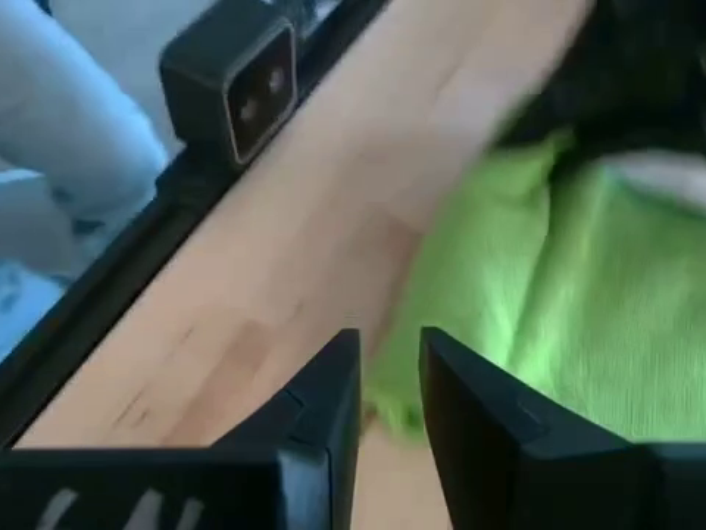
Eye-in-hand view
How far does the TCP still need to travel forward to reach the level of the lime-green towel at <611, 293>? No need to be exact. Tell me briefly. Looks like 0.07 meters.
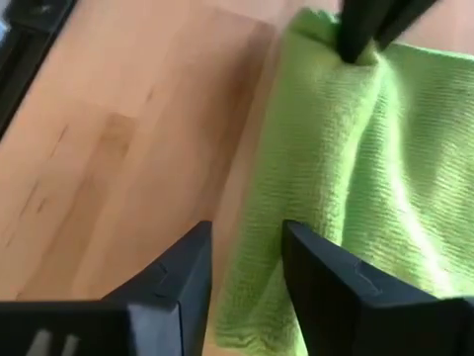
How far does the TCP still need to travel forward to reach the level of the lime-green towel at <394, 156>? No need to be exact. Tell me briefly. Looks like 0.03 meters.
